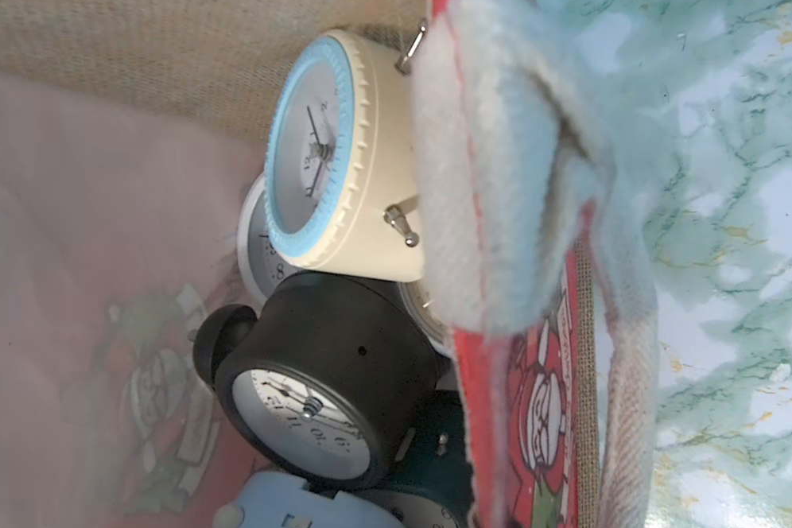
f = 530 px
Query: is the black clock at (322, 374) thinner than 6 centimetres across
Yes or no?
Result: No
